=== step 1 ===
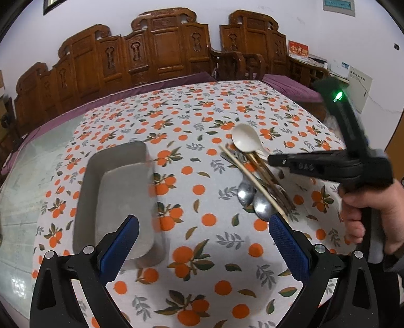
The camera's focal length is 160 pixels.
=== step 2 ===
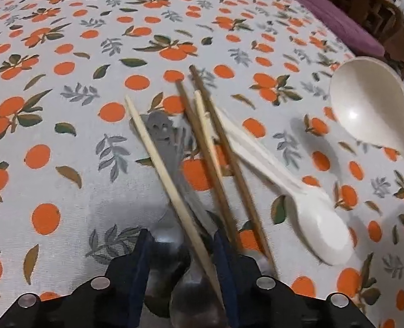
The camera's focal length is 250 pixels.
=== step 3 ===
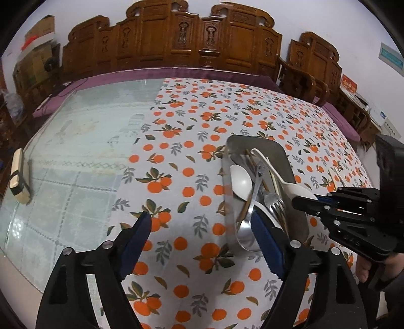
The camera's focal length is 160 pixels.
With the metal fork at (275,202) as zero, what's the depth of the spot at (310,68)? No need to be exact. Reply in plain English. The depth offset of the spot at (310,68) relative to the metal fork at (275,202) is 0.70 m.
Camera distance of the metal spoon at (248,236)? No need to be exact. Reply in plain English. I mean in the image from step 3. Looking through the camera, the metal spoon at (248,236) is about 0.23 m away.
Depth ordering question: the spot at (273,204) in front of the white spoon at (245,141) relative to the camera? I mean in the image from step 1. yes
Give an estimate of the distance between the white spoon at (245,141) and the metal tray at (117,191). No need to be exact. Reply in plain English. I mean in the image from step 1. The metal tray at (117,191) lies at a distance from the white spoon at (245,141) of about 0.26 m.
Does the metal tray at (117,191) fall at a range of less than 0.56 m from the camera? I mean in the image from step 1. yes
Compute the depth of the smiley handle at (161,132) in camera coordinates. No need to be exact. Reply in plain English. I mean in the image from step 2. The smiley handle at (161,132) appears at a camera distance of 0.18 m.
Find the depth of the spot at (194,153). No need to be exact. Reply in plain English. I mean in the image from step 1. The spot at (194,153) appears at a camera distance of 0.33 m.
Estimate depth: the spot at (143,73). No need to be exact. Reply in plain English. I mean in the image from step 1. From the lens, the spot at (143,73) is about 1.07 m away.
